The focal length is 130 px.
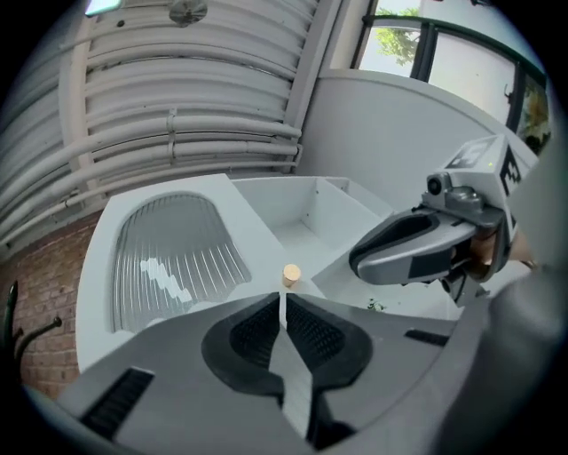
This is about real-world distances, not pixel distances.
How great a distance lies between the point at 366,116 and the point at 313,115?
54.4 cm

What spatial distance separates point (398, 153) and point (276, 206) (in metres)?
0.909

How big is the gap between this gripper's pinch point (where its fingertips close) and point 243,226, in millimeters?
133

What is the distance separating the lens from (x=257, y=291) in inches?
5.40

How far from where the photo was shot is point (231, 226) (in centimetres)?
20.3

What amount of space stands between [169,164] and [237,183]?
72.8cm

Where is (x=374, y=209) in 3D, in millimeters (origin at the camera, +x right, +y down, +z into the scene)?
(500, -95, 646)

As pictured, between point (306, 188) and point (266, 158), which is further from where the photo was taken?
point (266, 158)

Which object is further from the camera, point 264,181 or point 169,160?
point 169,160

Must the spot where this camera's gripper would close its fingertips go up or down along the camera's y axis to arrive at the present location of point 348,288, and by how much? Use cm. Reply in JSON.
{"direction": "down", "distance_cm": 17.7}

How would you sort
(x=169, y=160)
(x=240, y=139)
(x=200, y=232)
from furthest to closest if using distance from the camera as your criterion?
(x=240, y=139), (x=169, y=160), (x=200, y=232)

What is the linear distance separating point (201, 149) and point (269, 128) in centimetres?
50.1

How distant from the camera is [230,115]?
962 mm

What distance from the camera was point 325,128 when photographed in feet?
3.413

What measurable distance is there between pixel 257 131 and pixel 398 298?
1.239m

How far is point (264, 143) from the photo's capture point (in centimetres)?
94.5

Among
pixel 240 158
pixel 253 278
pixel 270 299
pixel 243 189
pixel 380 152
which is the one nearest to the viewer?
pixel 270 299

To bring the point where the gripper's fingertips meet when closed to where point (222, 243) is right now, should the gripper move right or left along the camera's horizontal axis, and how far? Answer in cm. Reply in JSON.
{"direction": "left", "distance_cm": 9.5}

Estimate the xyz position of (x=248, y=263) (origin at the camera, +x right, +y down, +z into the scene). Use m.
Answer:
(-0.043, 0.046, 0.163)

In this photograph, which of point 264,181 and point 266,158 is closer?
point 264,181

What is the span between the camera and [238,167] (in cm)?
96.7

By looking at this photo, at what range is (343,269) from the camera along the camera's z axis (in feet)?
1.672

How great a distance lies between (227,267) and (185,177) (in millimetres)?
986

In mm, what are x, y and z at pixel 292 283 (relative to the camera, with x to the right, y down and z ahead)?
(10, 64, 144)

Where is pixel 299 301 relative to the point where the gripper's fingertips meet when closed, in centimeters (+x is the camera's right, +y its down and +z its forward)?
(0.4, 0.4, -1.6)

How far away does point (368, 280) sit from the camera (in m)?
0.095

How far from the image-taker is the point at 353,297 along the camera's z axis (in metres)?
0.424
